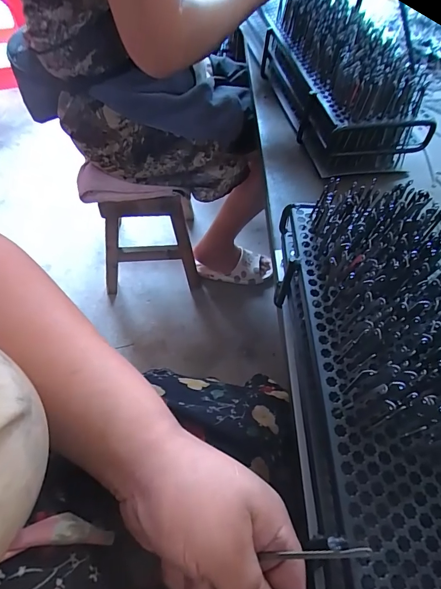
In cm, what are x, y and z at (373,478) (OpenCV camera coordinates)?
(9.9, 11.9, 23.8)

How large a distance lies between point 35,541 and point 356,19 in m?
0.75

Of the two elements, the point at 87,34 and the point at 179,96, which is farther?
the point at 179,96

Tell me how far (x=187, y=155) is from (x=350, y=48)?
0.33 meters

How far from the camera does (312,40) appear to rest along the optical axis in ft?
1.88

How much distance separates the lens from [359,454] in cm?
24.5

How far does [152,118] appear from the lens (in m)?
0.70

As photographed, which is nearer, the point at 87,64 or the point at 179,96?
the point at 87,64

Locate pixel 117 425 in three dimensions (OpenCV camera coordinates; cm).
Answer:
(-6.1, 7.8, 21.8)

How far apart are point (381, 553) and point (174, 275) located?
2.879 ft

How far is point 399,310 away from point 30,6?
2.218 feet

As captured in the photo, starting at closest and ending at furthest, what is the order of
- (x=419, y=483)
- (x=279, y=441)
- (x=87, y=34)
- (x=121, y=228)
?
1. (x=419, y=483)
2. (x=279, y=441)
3. (x=87, y=34)
4. (x=121, y=228)

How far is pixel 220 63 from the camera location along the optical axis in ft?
2.79

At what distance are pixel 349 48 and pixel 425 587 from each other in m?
0.60

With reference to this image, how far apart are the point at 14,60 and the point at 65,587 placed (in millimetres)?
774

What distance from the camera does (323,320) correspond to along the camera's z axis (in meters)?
0.31

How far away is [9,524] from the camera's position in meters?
0.15

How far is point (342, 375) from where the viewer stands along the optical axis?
0.28m

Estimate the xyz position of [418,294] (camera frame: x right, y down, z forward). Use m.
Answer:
(0.149, 0.000, 0.277)

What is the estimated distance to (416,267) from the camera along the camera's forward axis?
29.3 centimetres

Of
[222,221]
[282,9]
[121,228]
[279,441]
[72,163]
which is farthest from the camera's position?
[72,163]

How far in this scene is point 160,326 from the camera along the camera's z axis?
1.00 metres

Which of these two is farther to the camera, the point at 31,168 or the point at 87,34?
the point at 31,168
